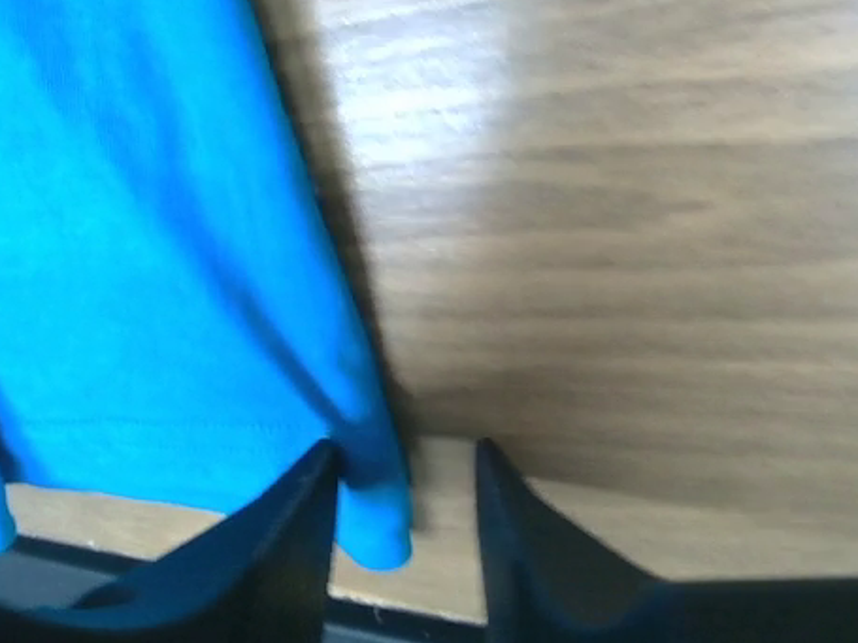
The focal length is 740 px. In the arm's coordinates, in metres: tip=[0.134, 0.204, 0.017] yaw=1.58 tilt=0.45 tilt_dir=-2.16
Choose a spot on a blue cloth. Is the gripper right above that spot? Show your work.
Blue cloth: pixel (85, 291)
Where the gripper would land: (411, 443)
Offset right in the image ≈ -0.077 m
Offset up in the image ≈ 0.022 m
Image right, in the arm's axes = (cos(yaw), sin(yaw)) = (cos(1.58), sin(1.58)) = (-0.009, 1.000)
Image up, in the arm's axes = (-sin(yaw), cos(yaw)) = (-1.000, -0.009)
Move = offset right × image right + offset up × image up = -0.077 × (-0.009, 1.000) + 0.022 × (-1.000, -0.009) = (-0.021, -0.077) m
Goal = tip + move = (0.134, 0.204) + (-0.021, -0.077) = (0.113, 0.127) m
Length of the move = √((-0.021)² + (-0.077)²) = 0.080 m
Lined up (within 0.02 m)? 0.080 ≥ 0.02, so no
